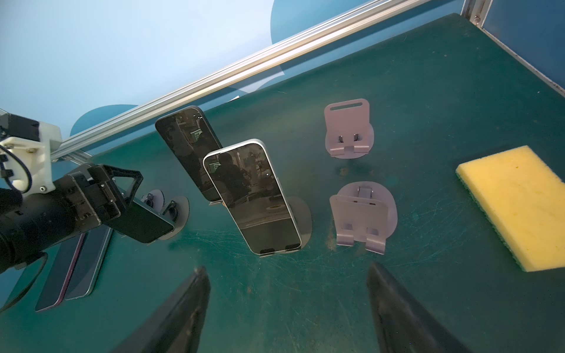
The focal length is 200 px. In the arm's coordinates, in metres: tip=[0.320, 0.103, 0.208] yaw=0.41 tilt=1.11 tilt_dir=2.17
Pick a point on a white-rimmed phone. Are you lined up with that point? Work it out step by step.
White-rimmed phone: pixel (238, 167)
Spot straight below the gripper: (339, 296)
Offset right in the picture ≈ -0.067 m
Offset up in the picture ≈ 0.103 m
Picture right, in the arm's axes = (cos(yaw), sin(yaw)) = (cos(0.41), sin(0.41)) = (0.917, 0.399)
Picture up, in the arm's axes = (-sin(yaw), cos(yaw)) = (-0.399, 0.917)
Move = offset right · picture right + offset up · picture up = -0.067 · (0.917, 0.399) + 0.103 · (-0.399, 0.917) = (-0.103, 0.068) m
New position = tip + move = (0.320, 0.103) + (-0.103, 0.068) = (0.217, 0.171) m
Distance to move = √((-0.103)² + 0.068²) = 0.123 m
Lined up (within 0.02 m)? 0.123 ≥ 0.02, so no
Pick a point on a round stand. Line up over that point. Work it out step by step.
Round stand: pixel (183, 206)
Spot straight below the gripper: (339, 296)
Offset right in the picture ≈ -0.296 m
Offset up in the picture ≈ 0.157 m
Picture right, in the arm's axes = (cos(yaw), sin(yaw)) = (cos(0.41), sin(0.41)) = (0.917, 0.399)
Picture up, in the arm's axes = (-sin(yaw), cos(yaw)) = (-0.399, 0.917)
Move = offset right · picture right + offset up · picture up = -0.296 · (0.917, 0.399) + 0.157 · (-0.399, 0.917) = (-0.334, 0.026) m
New position = tip + move = (0.320, 0.103) + (-0.334, 0.026) = (-0.014, 0.129) m
Distance to move = √((-0.334)² + 0.026²) = 0.335 m
Lined up already (within 0.02 m)? 0.335 ≥ 0.02, so no
